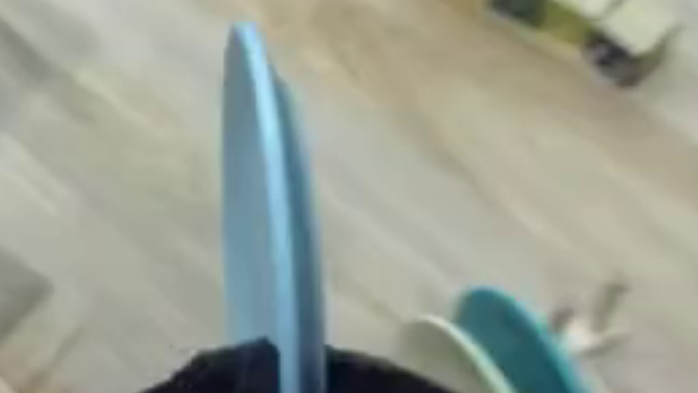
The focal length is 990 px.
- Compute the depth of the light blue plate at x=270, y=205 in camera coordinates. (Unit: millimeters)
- Around 180 mm.
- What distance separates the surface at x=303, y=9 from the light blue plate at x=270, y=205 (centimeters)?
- Around 39.0 cm.
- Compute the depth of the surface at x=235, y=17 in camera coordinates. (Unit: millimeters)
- Around 555 mm.
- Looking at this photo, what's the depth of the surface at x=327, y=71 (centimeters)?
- Around 53.6 cm.
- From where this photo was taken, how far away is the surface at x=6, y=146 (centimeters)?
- Around 52.3 cm.
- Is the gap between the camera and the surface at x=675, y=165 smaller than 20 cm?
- No.
